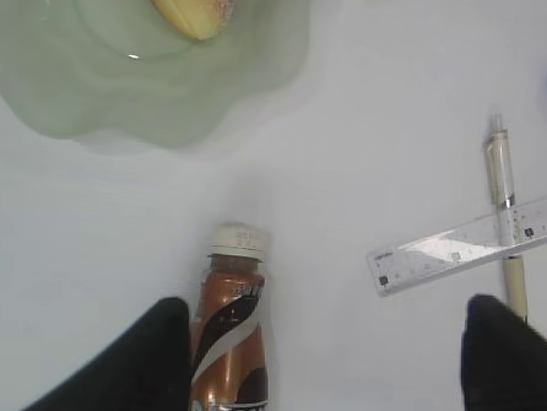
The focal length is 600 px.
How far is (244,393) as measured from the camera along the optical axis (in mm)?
336

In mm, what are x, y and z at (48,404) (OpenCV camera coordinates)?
(-30, 26, 84)

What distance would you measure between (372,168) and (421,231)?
0.053 meters

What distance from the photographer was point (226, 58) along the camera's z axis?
0.386 m

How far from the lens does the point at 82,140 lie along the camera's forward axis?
387 millimetres

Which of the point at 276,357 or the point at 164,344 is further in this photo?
the point at 276,357

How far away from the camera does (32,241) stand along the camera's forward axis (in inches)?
15.15

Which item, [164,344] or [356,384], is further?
[356,384]

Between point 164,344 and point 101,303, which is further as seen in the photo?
point 101,303

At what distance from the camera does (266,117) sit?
39.2cm

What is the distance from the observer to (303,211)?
392 millimetres

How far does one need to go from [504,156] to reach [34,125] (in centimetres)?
28.6

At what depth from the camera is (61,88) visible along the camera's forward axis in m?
0.362

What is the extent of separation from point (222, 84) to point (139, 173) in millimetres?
77

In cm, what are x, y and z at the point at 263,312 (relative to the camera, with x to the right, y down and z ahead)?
(-0.6, 6.8, 39.0)

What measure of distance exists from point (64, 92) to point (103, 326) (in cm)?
14.4

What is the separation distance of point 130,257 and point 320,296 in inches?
4.82

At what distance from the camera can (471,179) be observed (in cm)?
39.7

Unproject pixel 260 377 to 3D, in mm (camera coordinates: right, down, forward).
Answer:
(-7, 97, 347)

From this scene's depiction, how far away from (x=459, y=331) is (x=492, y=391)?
31.0cm

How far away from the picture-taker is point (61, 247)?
386 millimetres
